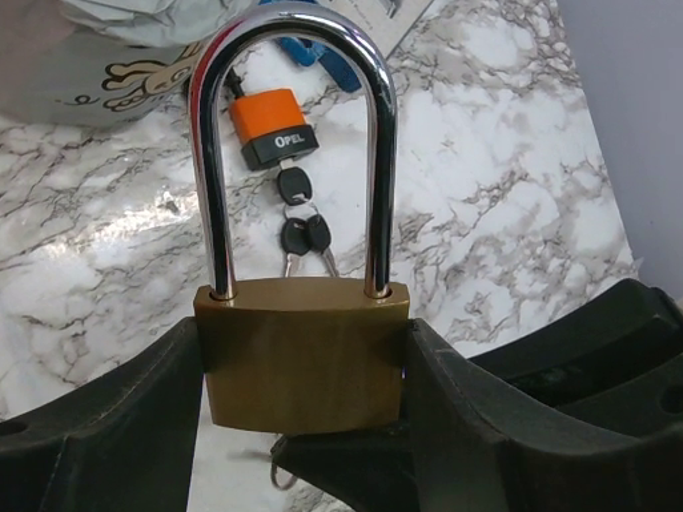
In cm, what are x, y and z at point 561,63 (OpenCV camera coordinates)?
(23.5, -20.6, 56.4)

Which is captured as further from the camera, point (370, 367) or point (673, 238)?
point (673, 238)

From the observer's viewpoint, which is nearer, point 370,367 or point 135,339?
point 370,367

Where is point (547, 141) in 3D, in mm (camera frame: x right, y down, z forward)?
(207, -115, 529)

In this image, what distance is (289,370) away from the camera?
0.453 ft

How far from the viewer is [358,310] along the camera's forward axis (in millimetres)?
132

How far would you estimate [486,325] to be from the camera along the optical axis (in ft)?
1.439

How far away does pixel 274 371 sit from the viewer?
13.8cm

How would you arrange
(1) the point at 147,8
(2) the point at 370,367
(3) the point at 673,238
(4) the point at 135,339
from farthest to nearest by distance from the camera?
(3) the point at 673,238
(4) the point at 135,339
(1) the point at 147,8
(2) the point at 370,367

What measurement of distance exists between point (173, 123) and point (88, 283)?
0.103 m

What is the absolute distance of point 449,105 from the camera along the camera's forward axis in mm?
444

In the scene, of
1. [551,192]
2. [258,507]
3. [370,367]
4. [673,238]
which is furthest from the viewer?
[673,238]

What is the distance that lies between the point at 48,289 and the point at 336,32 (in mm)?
210

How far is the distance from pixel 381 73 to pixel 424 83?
34.0 cm

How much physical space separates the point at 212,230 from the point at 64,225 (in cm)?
17.0

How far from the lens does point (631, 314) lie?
0.152 m

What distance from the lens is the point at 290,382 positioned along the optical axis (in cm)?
13.9

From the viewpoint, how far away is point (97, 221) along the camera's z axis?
0.872 ft

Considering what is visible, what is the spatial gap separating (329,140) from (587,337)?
24.5 centimetres

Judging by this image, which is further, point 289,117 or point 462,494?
point 289,117

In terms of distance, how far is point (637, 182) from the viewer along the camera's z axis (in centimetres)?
61.1

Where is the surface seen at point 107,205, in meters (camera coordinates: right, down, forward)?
(-0.123, -0.026, 0.269)

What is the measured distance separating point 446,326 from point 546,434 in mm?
345
